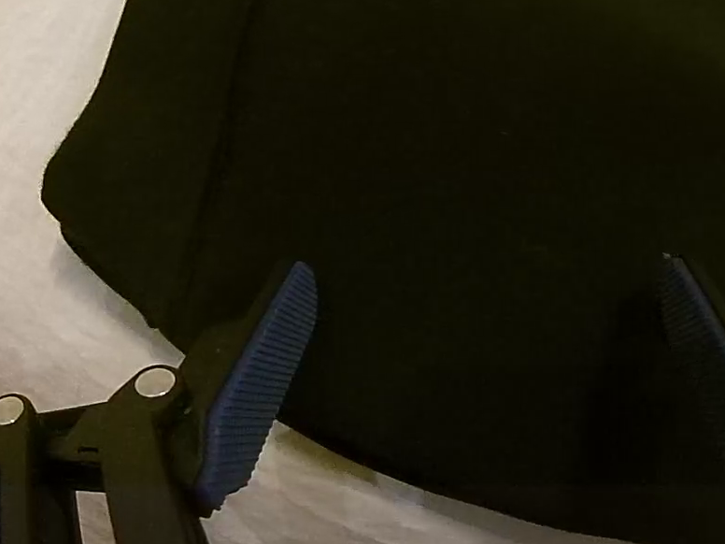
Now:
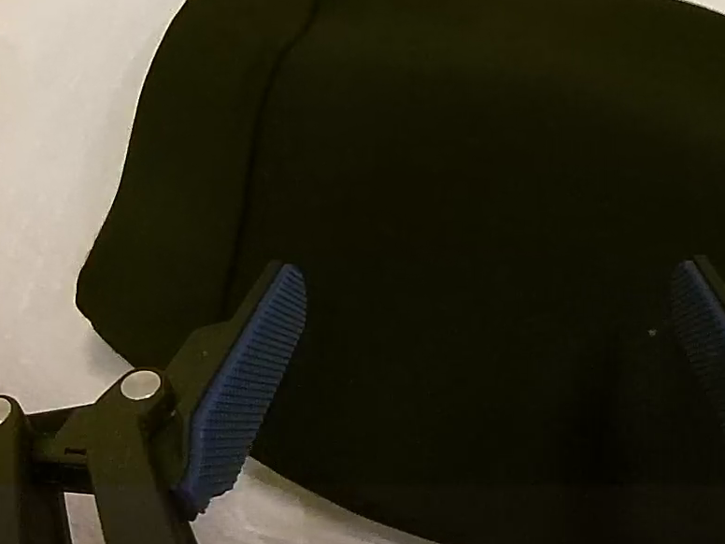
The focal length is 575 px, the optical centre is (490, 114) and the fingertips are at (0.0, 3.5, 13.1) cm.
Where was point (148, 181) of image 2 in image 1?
[127, 83]
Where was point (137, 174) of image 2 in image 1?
[117, 75]
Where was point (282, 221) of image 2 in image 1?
[270, 131]
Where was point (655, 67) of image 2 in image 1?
out of view
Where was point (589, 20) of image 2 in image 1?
out of view
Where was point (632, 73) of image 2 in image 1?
out of view
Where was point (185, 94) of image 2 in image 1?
out of view
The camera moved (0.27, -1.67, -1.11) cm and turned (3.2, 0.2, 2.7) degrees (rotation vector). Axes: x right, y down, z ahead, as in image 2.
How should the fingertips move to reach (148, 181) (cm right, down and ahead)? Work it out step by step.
Same point in image 1: (127, 83)
Lens distortion: too large to triangulate
Depth by eye ≈ 13.9 cm
Right of the camera ≈ -9.5 cm
Down from the camera ≈ 1.9 cm
Offset = (right, down, depth) - fingertips = (-9.5, 1.9, 13.9) - (0.0, 3.5, 13.1) = (-9.5, -1.6, 0.8) cm
Between the fingers? no
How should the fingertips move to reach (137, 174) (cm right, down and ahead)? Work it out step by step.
Same point in image 1: (117, 75)
Lens distortion: too large to triangulate
Depth by eye ≈ 14.0 cm
Right of the camera ≈ -10.0 cm
Down from the camera ≈ 1.7 cm
Offset = (right, down, depth) - fingertips = (-10.0, 1.7, 14.0) - (0.0, 3.5, 13.1) = (-10.0, -1.8, 0.9) cm
Between the fingers? no
